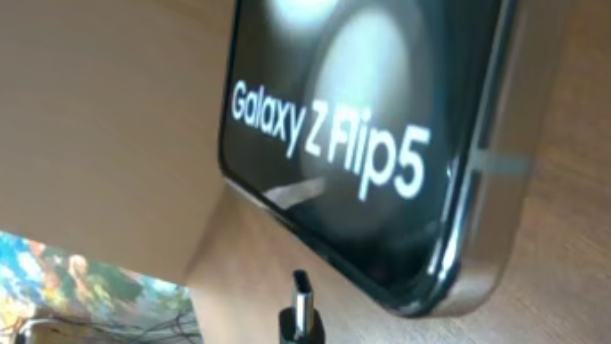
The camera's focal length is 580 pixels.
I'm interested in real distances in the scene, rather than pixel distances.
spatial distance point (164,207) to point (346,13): 84.2 cm
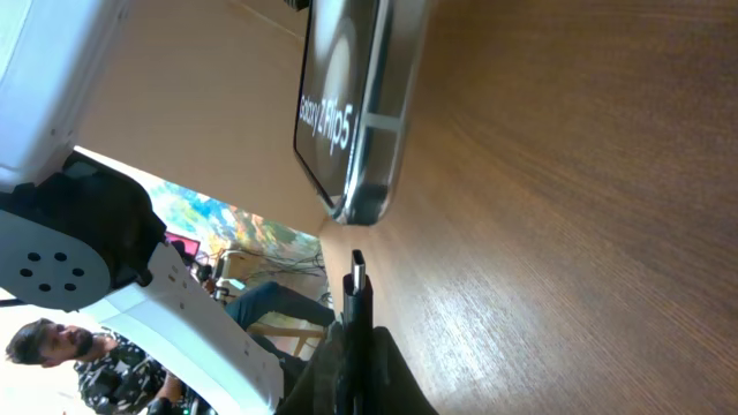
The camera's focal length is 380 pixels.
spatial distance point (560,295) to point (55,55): 37.0 cm
